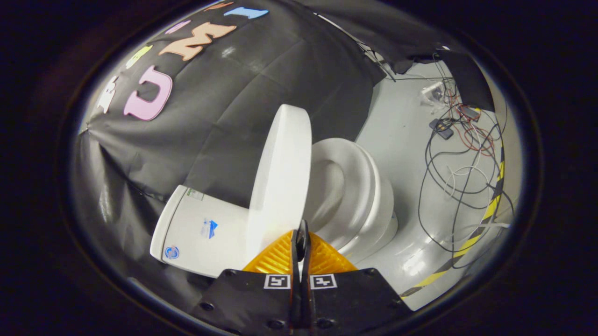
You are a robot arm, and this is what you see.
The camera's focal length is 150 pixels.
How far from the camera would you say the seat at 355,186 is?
236 millimetres
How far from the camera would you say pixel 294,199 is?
132 millimetres
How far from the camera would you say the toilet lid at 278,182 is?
132 millimetres
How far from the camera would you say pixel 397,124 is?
695 millimetres
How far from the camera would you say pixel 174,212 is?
331 millimetres
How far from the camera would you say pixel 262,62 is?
508 millimetres
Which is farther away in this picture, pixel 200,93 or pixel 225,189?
pixel 225,189
